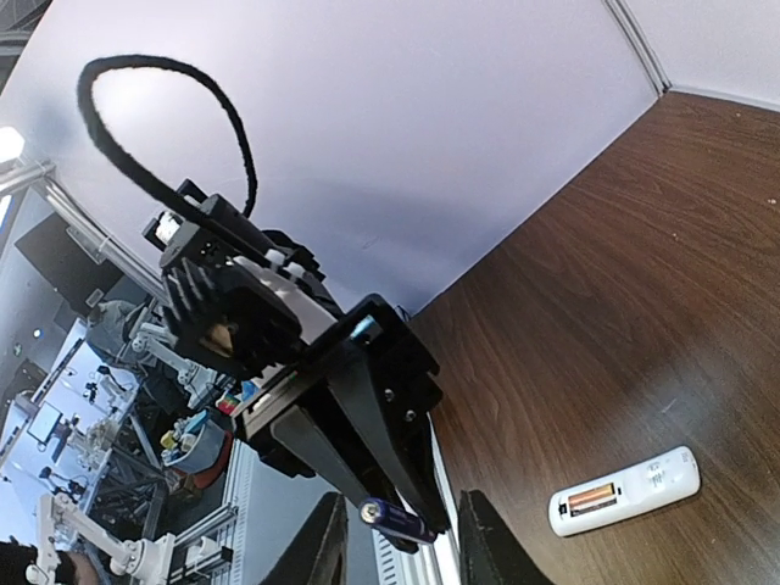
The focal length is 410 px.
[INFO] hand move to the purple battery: 6 millimeters left / 25 millimeters down / 16 millimeters forward
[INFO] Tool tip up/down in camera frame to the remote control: down
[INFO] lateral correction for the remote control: right
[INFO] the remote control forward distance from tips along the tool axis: 134 millimeters
